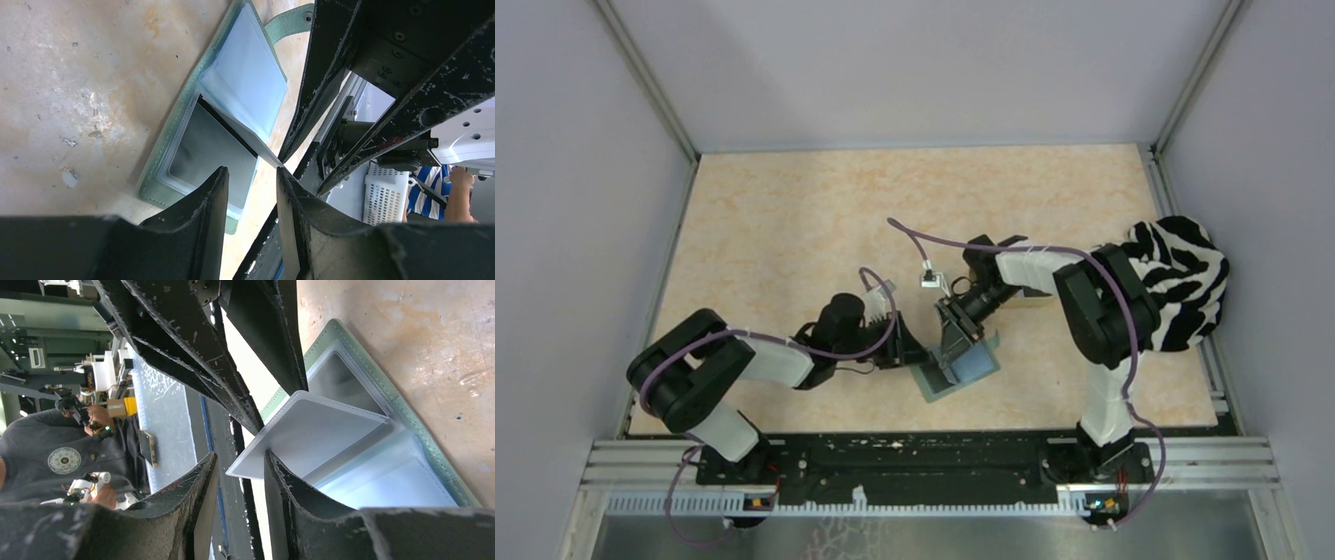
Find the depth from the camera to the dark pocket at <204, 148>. approx. 0.159 m
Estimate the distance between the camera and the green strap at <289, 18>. approx. 0.211 m
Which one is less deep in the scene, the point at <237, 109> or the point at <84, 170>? the point at <84, 170>
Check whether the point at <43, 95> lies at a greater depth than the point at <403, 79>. no
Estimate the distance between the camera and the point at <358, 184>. approx. 0.695 m
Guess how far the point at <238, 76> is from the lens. approx. 0.180 m
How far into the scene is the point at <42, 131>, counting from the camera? approx. 0.096 m
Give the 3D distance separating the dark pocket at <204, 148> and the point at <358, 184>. approx. 0.637 m
